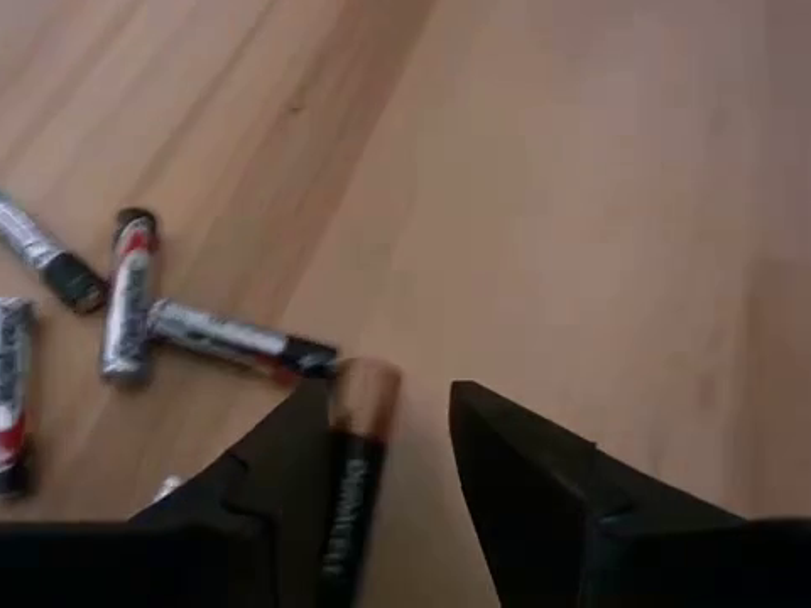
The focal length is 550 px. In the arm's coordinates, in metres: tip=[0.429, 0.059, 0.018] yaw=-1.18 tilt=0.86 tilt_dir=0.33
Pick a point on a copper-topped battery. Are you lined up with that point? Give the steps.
Copper-topped battery: at (353, 456)
Spot straight below the gripper: (387, 411)
Error right in the image ~ -0.008 m
Error up in the image ~ -0.011 m
Image right, in the arm's axes = (cos(yaw), sin(yaw)) = (cos(-1.18), sin(-1.18)) = (0.381, -0.925)
Image up, in the arm's axes = (-sin(yaw), cos(yaw)) = (0.925, 0.381)
Move = error right * image right + error up * image up = -0.008 * (0.381, -0.925) + (-0.011) * (0.925, 0.381) = (-0.013, 0.003) m
New position = tip + move = (0.429, 0.059) + (-0.013, 0.003) = (0.416, 0.062) m
Length of the move = sqrt((-0.013)**2 + 0.003**2) = 0.013 m
Lined up (within 0.02 m)? 0.013 < 0.02, so yes
